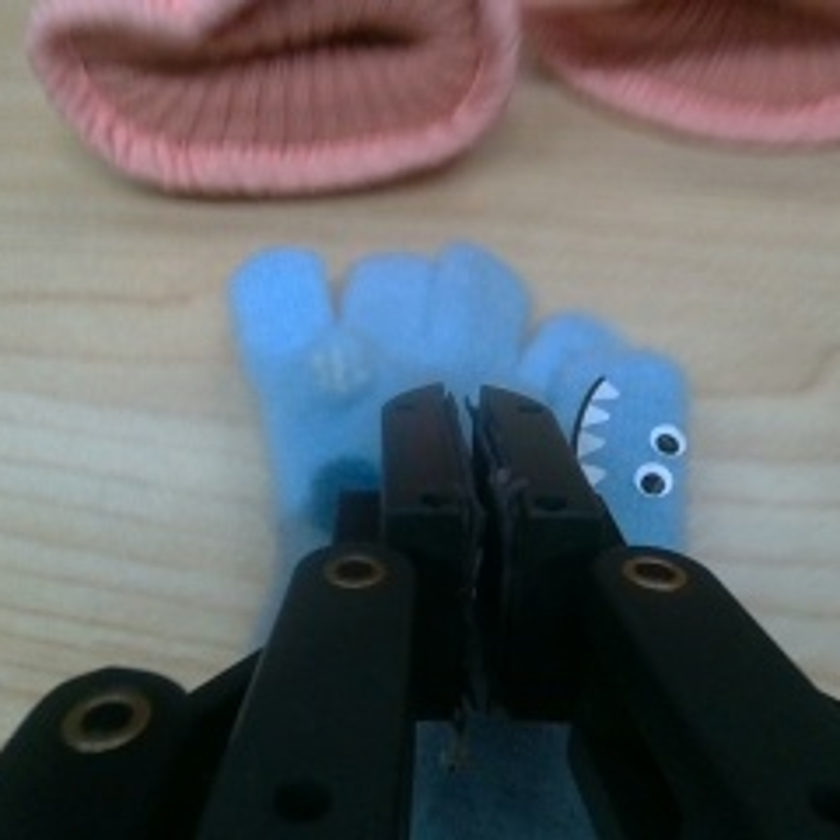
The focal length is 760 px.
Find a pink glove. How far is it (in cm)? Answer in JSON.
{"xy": [243, 96], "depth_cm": 15.8}
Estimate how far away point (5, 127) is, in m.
0.190
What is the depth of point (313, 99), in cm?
15.8
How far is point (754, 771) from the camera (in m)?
0.048
